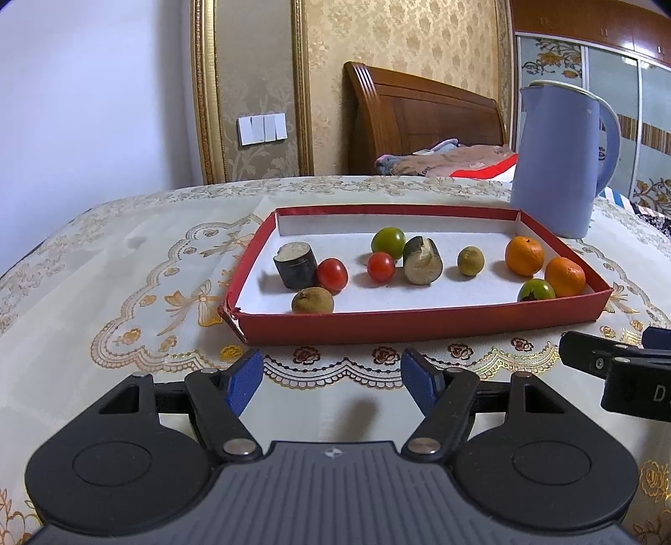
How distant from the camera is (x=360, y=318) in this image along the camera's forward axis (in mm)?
194

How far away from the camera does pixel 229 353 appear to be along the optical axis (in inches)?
8.23

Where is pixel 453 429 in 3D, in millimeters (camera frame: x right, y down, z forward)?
(29, 36, 64)

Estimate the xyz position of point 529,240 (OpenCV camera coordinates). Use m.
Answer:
(0.199, -0.038, 0.272)

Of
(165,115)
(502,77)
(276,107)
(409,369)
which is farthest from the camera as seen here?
(502,77)

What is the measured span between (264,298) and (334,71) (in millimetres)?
1158

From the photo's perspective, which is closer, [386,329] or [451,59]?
[386,329]

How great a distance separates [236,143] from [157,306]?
0.767 m

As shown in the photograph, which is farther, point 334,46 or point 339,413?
point 334,46

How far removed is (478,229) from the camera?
0.365 meters

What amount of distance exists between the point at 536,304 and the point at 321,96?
1.139 meters

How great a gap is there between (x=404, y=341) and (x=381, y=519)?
0.589 feet

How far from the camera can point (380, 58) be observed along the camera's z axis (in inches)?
46.67

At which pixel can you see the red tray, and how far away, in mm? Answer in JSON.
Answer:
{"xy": [420, 325], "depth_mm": 201}

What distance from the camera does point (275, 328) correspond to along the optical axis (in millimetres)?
198

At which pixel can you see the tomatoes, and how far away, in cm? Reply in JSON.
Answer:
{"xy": [332, 275], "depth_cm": 25.9}

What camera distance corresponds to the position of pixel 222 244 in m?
0.366

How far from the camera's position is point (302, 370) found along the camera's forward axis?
0.644 feet

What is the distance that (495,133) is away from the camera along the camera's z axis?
6.780 feet
